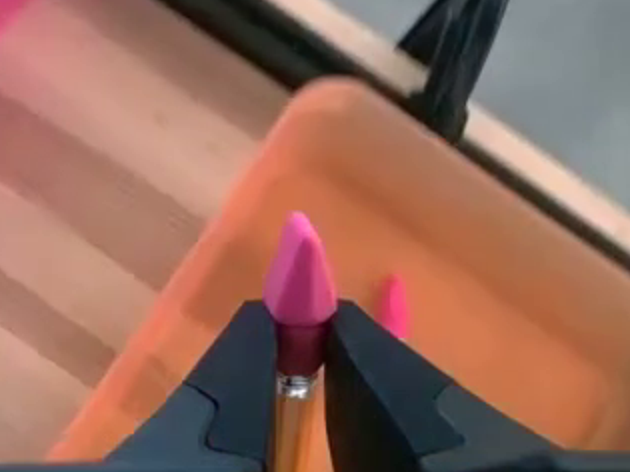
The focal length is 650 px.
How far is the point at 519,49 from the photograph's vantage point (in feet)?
4.184

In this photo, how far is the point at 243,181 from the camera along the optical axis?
0.639 feet

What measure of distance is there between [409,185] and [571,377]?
111 millimetres

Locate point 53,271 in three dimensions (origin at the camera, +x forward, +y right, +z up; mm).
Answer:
(239, -100, -13)

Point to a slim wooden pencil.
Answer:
(291, 429)

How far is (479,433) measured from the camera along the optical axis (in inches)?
2.64

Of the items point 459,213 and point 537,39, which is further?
point 537,39

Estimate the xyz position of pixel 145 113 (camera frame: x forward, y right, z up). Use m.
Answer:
(0.254, -0.069, 0.049)

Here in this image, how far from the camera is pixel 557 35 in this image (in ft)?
4.261

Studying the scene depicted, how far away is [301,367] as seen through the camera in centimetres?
10.1

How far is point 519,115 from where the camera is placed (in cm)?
125.5

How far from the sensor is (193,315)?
24.8 centimetres

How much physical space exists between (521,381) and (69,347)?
180mm

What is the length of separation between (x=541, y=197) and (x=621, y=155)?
1.135m

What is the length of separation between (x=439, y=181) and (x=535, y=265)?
0.050 meters

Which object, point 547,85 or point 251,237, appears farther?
point 547,85

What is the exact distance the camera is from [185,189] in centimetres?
25.4

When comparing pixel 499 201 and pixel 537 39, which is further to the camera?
pixel 537 39
